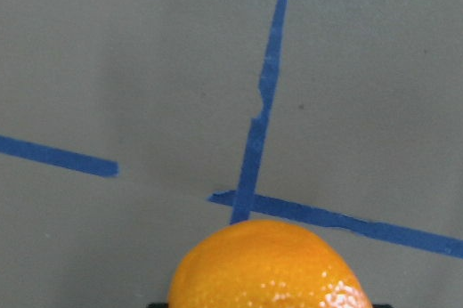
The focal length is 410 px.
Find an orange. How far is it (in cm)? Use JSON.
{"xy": [256, 265], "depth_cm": 14.8}
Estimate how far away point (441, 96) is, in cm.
22.9
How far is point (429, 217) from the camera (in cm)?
22.7
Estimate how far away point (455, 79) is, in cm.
22.9
